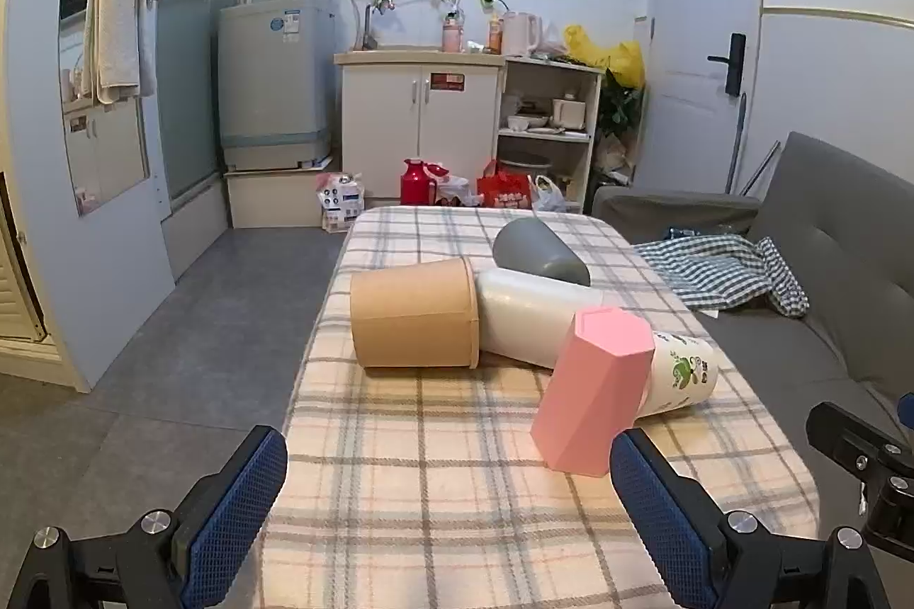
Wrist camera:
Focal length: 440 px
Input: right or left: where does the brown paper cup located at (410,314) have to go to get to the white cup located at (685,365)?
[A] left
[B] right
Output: B
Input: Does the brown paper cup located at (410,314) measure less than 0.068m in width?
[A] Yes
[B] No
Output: B
